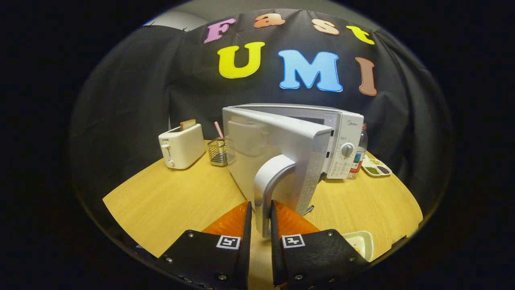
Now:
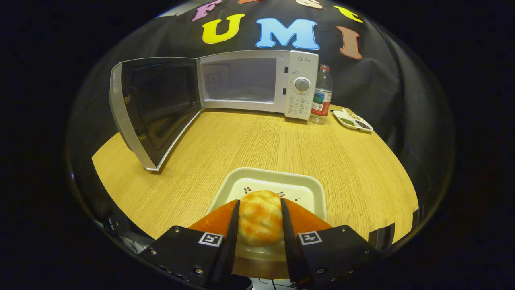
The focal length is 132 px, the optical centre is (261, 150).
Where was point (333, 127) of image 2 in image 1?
[363, 179]
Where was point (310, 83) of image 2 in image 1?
[354, 147]
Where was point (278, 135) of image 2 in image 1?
[328, 200]
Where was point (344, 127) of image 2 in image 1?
[371, 176]
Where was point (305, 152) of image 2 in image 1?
[352, 211]
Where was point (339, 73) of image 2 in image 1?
hidden
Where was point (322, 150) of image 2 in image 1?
[362, 206]
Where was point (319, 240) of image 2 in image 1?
on the gripper
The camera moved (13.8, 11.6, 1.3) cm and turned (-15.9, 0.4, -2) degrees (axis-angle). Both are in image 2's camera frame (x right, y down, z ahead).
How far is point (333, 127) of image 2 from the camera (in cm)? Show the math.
Same point in image 1: (363, 179)
Lens distortion: too large to triangulate
Depth ≈ 38.4 cm
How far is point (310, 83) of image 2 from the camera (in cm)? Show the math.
Same point in image 1: (354, 147)
Lens distortion: too large to triangulate
Depth ≈ 29.2 cm
